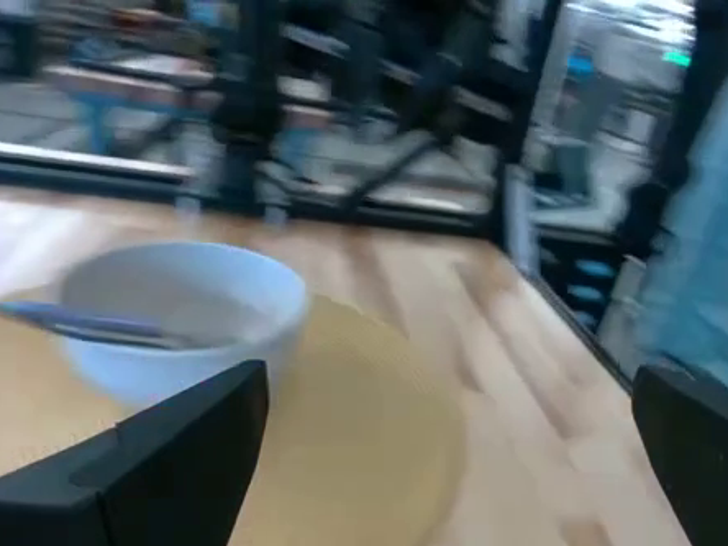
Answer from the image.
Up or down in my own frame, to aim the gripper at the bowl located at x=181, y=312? Down.
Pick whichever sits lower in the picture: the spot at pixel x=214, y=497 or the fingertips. The spot at pixel x=214, y=497.
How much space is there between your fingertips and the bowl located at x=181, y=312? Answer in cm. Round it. 36 centimeters.
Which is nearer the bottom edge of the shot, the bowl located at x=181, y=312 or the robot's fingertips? The robot's fingertips.
